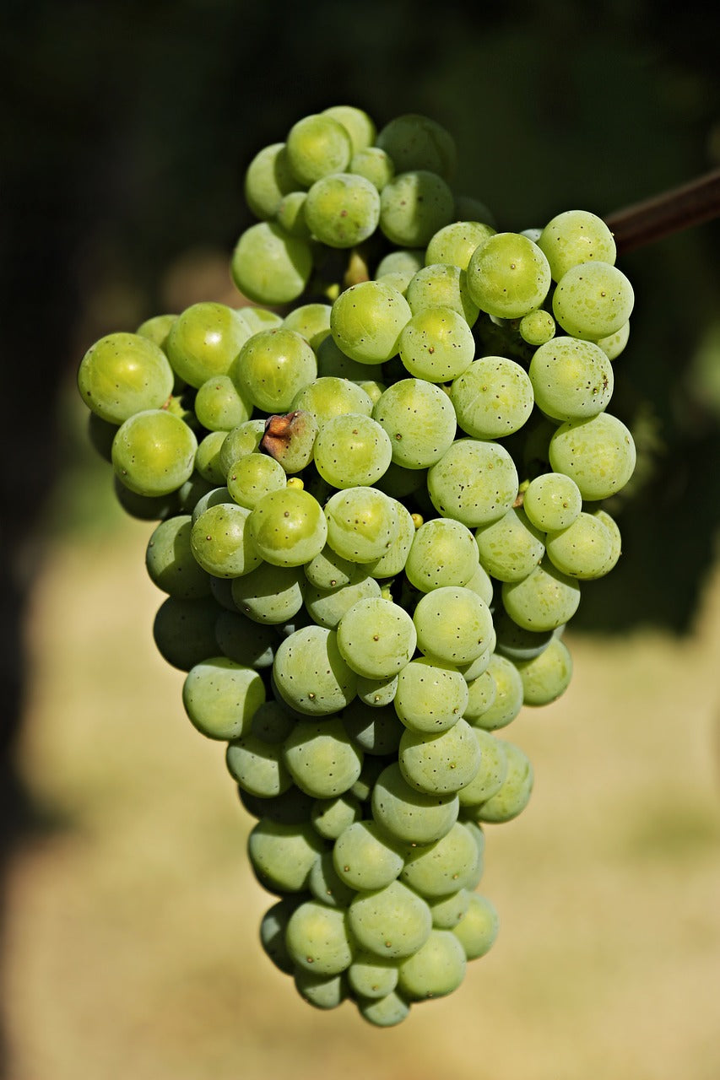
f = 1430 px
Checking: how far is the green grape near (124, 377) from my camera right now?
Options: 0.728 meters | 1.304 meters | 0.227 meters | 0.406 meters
0.227 meters

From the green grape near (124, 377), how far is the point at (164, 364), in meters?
0.008 meters

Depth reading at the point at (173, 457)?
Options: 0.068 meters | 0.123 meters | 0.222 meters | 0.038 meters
0.222 meters

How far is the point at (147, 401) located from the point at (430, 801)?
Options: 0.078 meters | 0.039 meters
0.078 meters

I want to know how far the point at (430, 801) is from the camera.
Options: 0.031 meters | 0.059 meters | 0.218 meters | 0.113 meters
0.218 meters

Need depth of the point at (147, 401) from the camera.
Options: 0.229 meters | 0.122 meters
0.229 meters

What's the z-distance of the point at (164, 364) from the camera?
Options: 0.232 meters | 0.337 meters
0.232 meters

